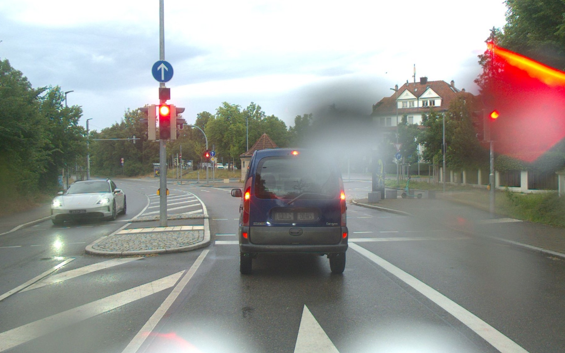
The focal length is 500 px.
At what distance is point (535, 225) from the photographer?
13.0m

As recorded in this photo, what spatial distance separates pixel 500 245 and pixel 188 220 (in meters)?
8.86

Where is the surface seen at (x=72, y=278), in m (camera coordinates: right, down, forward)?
(-3.18, 1.47, 7.68)

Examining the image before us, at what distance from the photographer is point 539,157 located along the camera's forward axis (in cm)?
3561

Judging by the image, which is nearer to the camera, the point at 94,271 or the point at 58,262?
the point at 94,271

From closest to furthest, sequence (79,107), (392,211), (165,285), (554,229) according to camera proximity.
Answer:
(165,285) < (554,229) < (392,211) < (79,107)

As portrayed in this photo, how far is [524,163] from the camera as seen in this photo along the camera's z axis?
3646cm

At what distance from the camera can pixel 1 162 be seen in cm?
2311

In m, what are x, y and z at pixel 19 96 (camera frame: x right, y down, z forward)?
(-11.84, -3.42, 22.81)

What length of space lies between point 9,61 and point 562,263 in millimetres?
62247

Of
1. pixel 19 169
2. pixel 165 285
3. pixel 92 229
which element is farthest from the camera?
pixel 19 169

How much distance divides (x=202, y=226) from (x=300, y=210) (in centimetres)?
712

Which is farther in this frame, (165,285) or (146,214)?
(146,214)

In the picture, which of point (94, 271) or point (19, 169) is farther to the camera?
point (19, 169)

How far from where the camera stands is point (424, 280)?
279 inches

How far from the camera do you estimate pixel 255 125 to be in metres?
79.7

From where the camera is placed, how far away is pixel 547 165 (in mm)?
35204

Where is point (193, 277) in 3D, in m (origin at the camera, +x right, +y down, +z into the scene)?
(-1.30, 1.41, 7.37)

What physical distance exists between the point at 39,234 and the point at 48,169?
27.7 metres

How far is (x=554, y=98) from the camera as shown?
1498 centimetres

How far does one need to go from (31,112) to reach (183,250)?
17499 mm

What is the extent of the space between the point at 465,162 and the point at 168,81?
35959 millimetres

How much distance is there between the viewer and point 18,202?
2435cm
